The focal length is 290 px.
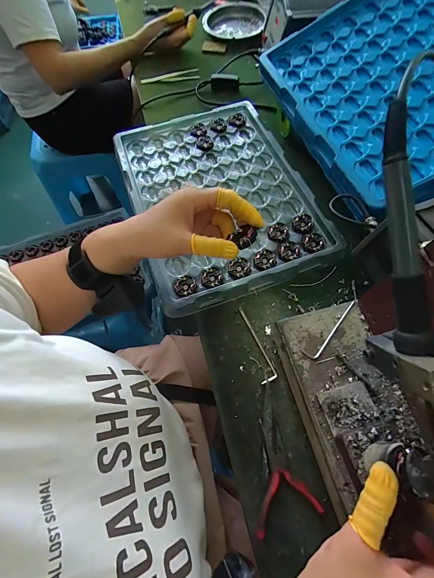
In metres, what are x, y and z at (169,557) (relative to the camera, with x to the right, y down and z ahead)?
(-0.034, 0.197, 0.214)

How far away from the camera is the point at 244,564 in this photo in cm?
24.9

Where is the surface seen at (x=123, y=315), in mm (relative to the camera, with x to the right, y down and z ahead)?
(-249, 70, 777)

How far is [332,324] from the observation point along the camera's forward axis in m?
0.329

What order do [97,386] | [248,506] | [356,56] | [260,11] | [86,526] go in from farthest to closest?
[260,11] > [356,56] > [248,506] > [97,386] > [86,526]

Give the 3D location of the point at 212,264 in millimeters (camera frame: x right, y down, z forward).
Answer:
(-6, -35, 416)

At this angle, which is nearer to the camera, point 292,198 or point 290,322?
point 290,322

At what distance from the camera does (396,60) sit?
0.424 metres

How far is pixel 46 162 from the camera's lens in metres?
1.020

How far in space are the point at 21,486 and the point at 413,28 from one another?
2.304 ft

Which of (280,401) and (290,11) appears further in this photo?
(290,11)

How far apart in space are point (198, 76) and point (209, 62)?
39 mm

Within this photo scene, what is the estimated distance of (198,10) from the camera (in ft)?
2.083

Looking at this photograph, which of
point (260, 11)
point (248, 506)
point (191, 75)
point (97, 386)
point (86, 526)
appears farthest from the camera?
point (260, 11)

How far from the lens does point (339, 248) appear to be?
402mm

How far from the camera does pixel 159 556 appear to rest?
0.683 feet

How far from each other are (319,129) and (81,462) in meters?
0.496

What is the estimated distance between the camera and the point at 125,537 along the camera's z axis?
200 millimetres

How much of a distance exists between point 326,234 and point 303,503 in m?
0.334

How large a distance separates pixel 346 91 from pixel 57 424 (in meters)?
0.557

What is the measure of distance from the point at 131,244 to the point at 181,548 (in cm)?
26.2

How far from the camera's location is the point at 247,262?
1.351ft

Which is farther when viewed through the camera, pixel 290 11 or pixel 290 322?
pixel 290 11
